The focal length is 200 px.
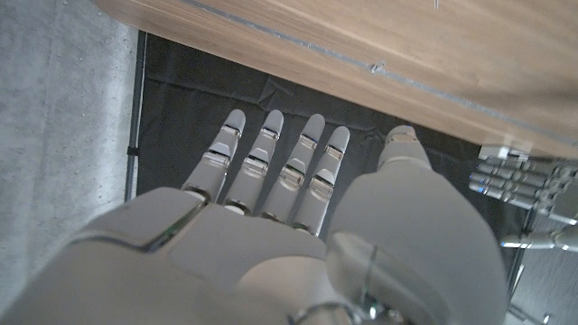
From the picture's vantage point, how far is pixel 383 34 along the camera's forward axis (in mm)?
304

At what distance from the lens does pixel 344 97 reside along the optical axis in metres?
0.664

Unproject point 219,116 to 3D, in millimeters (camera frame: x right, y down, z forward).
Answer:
(-239, -159, 653)

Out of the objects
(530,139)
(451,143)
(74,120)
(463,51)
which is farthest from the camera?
(451,143)

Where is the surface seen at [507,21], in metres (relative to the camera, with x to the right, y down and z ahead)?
(0.241, -0.154, 0.225)

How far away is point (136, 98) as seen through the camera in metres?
0.616

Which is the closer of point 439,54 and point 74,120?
point 439,54

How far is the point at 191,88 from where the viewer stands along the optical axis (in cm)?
63.1

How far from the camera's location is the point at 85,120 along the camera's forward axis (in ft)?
1.720

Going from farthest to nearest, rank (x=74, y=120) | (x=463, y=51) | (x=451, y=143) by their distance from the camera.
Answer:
1. (x=451, y=143)
2. (x=74, y=120)
3. (x=463, y=51)

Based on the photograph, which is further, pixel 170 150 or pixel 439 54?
pixel 170 150

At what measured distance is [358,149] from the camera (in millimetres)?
719

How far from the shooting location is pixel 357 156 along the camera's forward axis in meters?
0.722

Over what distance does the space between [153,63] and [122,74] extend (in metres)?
0.092

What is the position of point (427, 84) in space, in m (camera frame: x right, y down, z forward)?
(0.284, -0.165, 0.421)

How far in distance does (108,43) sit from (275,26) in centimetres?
49.2

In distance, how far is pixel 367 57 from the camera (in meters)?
0.382

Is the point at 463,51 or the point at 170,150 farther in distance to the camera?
the point at 170,150

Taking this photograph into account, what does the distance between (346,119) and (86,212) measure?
0.860 m

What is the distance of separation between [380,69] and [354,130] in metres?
0.298

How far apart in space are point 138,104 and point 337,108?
63.4 centimetres

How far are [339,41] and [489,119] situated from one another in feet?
1.518

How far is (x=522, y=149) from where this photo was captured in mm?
707
